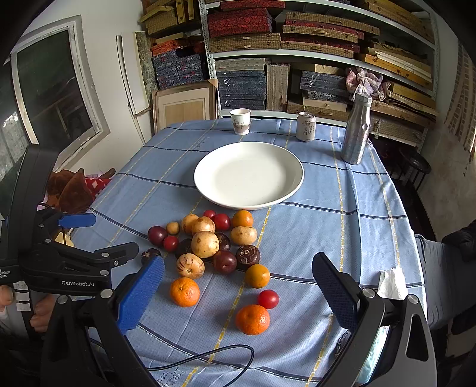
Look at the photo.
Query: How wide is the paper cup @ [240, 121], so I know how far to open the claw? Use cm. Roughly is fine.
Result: 6 cm.
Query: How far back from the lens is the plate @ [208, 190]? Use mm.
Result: 407 mm.
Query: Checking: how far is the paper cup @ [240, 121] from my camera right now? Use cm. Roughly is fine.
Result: 58 cm.
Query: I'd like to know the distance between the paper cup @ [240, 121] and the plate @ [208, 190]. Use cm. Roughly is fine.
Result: 31 cm.
